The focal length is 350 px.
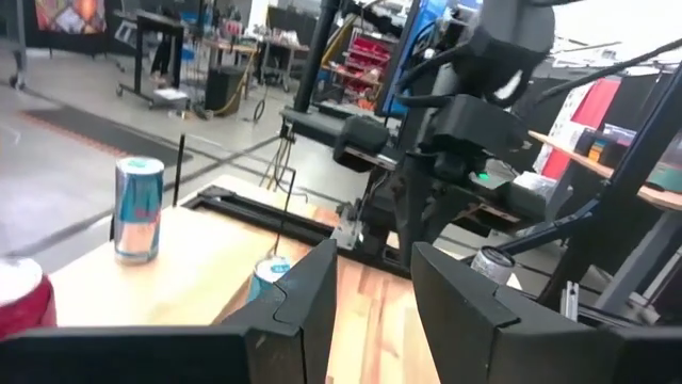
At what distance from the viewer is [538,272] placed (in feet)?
9.732

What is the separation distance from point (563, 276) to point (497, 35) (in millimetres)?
551

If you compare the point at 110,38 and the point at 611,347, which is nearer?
the point at 611,347

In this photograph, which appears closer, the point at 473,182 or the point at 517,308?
the point at 517,308

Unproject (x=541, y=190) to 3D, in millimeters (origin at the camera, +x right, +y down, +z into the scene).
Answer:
(1845, -44, 3198)

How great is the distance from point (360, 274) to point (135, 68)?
4377mm

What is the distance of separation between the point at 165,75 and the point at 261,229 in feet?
14.971

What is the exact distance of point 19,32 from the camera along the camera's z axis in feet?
10.673

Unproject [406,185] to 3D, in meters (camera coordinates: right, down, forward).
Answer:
(0.051, -0.008, 0.285)

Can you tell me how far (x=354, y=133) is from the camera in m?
0.281

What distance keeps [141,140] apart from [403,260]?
332.6 cm

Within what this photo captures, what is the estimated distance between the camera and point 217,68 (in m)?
4.193

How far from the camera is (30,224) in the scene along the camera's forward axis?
67.79 inches

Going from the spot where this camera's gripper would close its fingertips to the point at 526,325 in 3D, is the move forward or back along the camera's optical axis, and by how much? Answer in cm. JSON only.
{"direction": "back", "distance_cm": 5.2}

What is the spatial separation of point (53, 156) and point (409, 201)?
2.950 metres

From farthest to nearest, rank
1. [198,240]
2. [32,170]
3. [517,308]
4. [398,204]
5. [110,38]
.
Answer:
[110,38]
[32,170]
[198,240]
[398,204]
[517,308]

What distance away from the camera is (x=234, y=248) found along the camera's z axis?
1.814 feet

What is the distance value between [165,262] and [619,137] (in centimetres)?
291.9

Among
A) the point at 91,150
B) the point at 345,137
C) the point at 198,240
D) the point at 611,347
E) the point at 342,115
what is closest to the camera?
the point at 611,347

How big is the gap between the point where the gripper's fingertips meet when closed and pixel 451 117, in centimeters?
17.2

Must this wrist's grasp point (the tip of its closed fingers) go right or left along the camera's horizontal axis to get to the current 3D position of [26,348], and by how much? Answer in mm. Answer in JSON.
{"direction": "left", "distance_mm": 42}

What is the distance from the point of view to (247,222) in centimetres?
70.6

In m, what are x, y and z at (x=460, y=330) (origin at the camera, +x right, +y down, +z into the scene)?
(0.024, 0.028, 0.072)

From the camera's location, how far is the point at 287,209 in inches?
31.06

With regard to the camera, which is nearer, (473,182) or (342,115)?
(473,182)

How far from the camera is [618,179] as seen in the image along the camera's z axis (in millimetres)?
558

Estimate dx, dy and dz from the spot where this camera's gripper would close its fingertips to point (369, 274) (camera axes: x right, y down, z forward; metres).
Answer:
(0.038, 0.134, 0.555)
